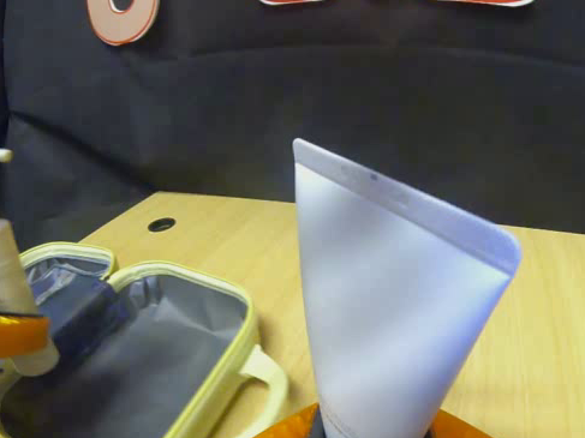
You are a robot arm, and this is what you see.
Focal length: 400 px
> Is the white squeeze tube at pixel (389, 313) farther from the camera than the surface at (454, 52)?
Nope
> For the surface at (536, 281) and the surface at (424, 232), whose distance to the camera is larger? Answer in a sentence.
Of the surface at (536, 281) and the surface at (424, 232), the one sitting further away is the surface at (536, 281).
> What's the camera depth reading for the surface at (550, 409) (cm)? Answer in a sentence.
From the look of it, the surface at (550, 409) is 24.6 centimeters from the camera.
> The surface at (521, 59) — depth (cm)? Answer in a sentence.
The camera's distance to the surface at (521, 59) comes out to 36.9 centimeters.
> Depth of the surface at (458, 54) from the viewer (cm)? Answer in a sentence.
The camera is separated from the surface at (458, 54) by 40.1 centimeters.
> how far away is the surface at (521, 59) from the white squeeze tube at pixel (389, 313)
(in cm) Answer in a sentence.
Between the white squeeze tube at pixel (389, 313) and the surface at (521, 59), the distance is 46.1 centimeters.
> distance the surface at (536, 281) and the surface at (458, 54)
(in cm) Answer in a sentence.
The direct distance between the surface at (536, 281) and the surface at (458, 54) works out to 34.3 centimeters.
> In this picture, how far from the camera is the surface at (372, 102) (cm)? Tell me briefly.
The surface at (372, 102) is at a depth of 49.1 centimeters.
